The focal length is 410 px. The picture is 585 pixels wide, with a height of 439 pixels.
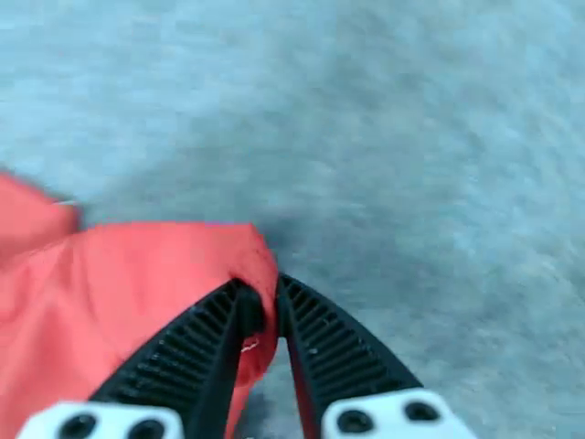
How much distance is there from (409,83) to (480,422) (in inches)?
6.58

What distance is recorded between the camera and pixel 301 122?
0.201 metres

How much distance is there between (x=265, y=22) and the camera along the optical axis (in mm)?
201

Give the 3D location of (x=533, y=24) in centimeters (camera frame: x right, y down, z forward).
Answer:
(11.9, -9.1, 19.6)

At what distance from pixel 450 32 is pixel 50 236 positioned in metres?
0.216

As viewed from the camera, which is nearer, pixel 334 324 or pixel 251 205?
pixel 334 324

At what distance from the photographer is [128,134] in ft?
0.672

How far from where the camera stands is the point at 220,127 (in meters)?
0.203

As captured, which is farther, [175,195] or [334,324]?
[175,195]

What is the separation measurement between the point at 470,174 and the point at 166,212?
0.148 meters

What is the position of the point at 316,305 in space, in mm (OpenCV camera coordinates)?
(10, 25, 116)

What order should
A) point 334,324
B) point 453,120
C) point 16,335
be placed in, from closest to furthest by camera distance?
point 334,324, point 16,335, point 453,120

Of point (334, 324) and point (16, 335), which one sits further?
point (16, 335)

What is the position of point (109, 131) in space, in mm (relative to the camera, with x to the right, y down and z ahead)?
(-85, -42, 205)

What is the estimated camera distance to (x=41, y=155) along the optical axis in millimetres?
207

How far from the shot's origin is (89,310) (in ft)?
0.536

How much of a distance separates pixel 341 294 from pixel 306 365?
11.4 cm

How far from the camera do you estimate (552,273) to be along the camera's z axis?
0.199 m

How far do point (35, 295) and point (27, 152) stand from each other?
7.8cm

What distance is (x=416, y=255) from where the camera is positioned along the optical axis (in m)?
0.201

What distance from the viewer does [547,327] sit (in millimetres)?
200

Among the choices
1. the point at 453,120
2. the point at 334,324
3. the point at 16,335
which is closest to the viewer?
the point at 334,324
